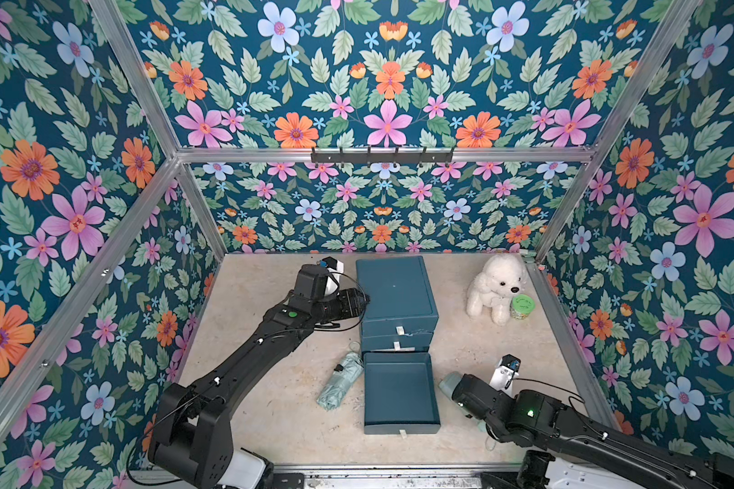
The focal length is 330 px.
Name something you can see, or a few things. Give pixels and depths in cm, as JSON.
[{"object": "black hook rail", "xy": [396, 158], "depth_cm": 93.6}, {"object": "white plush dog toy", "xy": [503, 277], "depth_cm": 92.5}]
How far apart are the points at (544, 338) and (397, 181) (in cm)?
66.1
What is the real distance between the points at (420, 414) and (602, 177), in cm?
84.3
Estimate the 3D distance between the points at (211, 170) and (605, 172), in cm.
114.2
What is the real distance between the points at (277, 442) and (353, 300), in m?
0.41
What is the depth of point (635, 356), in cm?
84.4
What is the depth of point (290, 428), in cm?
84.8
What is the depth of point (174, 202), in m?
0.98
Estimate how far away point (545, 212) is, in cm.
112.5
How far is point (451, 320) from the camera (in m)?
1.05
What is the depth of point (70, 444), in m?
0.64
